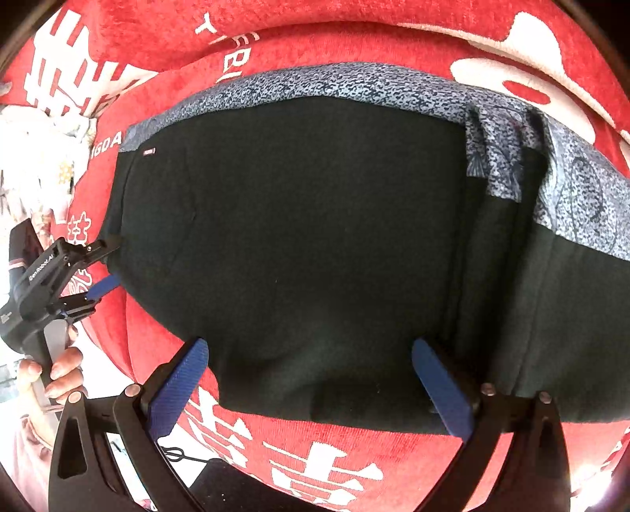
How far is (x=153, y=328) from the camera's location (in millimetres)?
205

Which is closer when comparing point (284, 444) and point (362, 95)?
point (362, 95)

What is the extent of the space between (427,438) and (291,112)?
0.206m

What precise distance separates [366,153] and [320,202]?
33 mm

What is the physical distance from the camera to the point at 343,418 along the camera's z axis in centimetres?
11.2

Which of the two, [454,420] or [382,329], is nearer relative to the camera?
[454,420]

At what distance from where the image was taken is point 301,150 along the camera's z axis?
0.114 metres

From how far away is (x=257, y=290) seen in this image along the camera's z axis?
13.3 cm

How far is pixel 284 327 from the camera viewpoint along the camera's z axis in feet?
0.413

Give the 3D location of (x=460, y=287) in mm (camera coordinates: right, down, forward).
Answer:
(66, 8, 90)

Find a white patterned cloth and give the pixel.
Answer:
[36, 158]

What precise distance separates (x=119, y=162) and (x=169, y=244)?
197 millimetres

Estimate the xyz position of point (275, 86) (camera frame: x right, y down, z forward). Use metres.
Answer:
(-0.019, -0.105, 0.110)

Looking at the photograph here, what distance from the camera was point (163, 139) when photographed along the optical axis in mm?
162

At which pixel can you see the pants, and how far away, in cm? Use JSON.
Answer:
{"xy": [307, 244], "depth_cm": 11.9}

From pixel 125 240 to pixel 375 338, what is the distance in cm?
24.3

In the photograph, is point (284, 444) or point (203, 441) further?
point (203, 441)

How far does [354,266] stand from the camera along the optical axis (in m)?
0.110

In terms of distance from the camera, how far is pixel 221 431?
17.7 centimetres

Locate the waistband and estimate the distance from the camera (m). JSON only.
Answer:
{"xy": [354, 85], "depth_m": 0.095}
